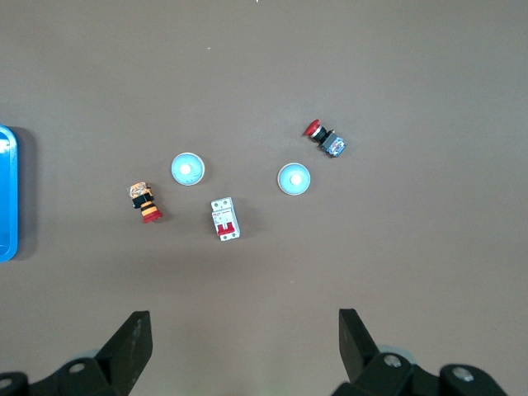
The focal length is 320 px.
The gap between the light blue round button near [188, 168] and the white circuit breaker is 4.8 cm.
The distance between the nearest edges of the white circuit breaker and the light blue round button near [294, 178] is 9.5 cm.
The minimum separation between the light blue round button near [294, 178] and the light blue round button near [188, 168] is 14.3 cm.
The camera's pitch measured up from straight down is 6°.
